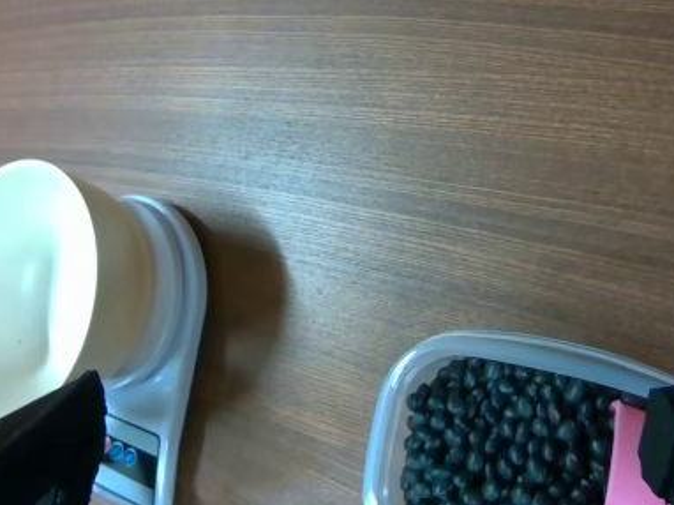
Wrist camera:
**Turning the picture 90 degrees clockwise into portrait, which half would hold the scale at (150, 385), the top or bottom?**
top

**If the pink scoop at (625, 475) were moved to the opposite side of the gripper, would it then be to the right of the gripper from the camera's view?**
no

